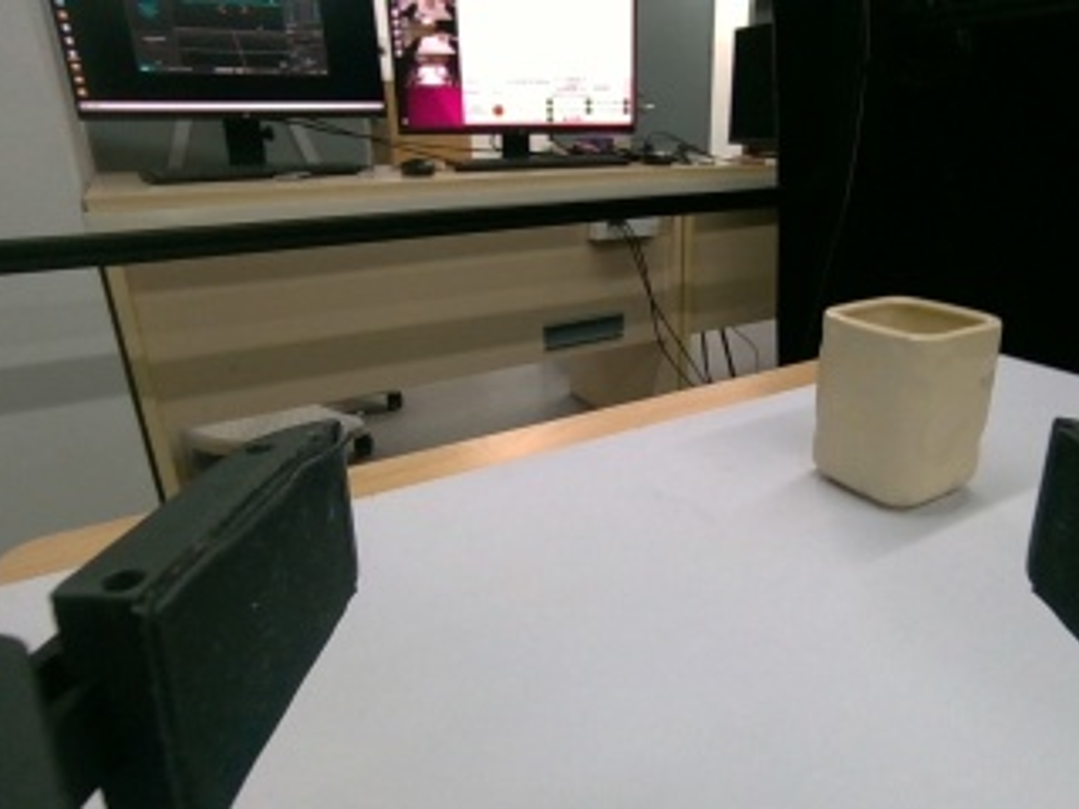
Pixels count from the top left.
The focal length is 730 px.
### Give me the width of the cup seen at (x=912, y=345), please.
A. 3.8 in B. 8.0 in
A.

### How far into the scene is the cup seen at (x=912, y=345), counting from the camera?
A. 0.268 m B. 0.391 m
B.

